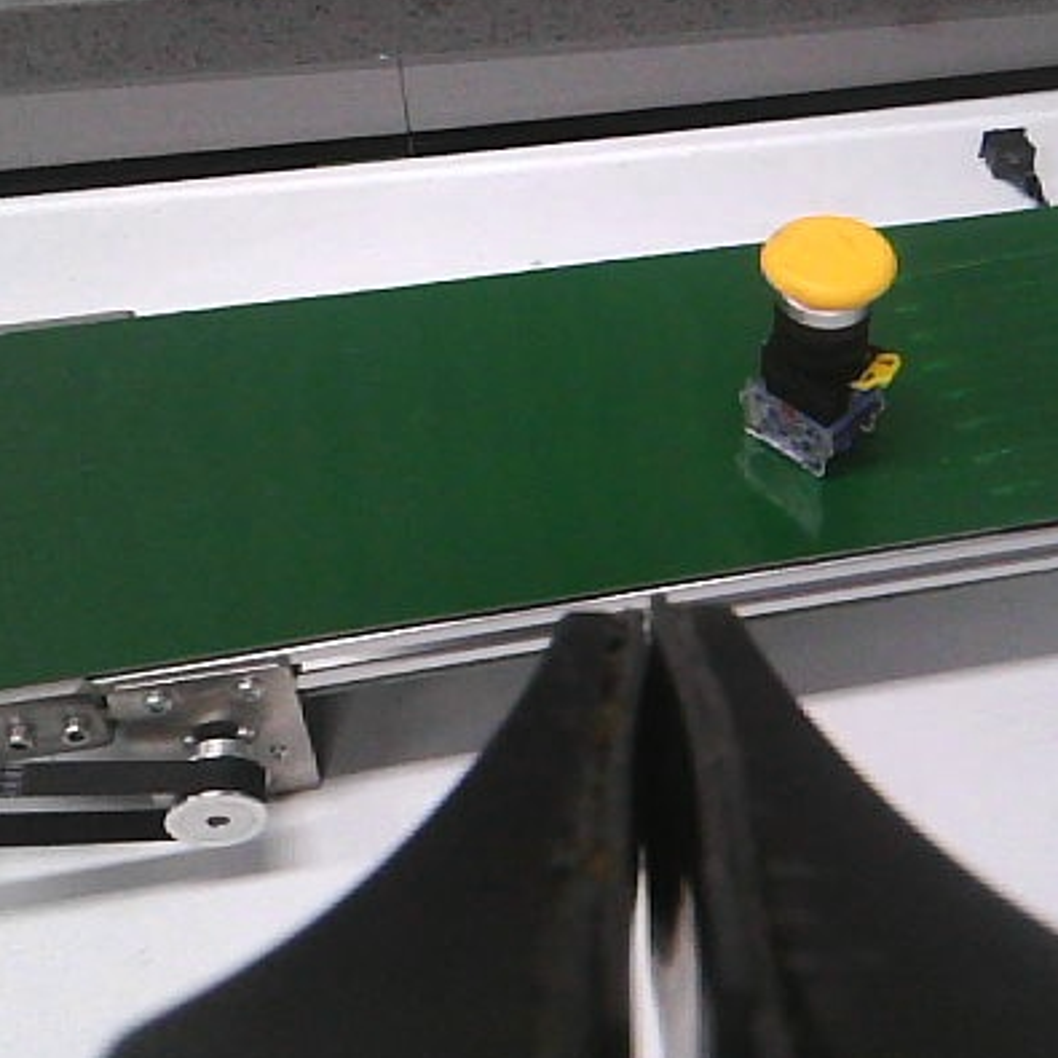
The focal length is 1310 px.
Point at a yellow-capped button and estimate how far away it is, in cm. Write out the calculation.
Position in the image: (826, 263)
Opposite edges: (762, 262), (895, 262)
Size in the image = 895 - 762 = 133 px
True size ~ 3.7 cm
Distance from the camera = focal length * true size / size in the image = 1310 * 3.7 / 133 = 36.4 cm
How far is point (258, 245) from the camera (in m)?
0.597
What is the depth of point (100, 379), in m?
0.439
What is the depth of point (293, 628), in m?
0.370
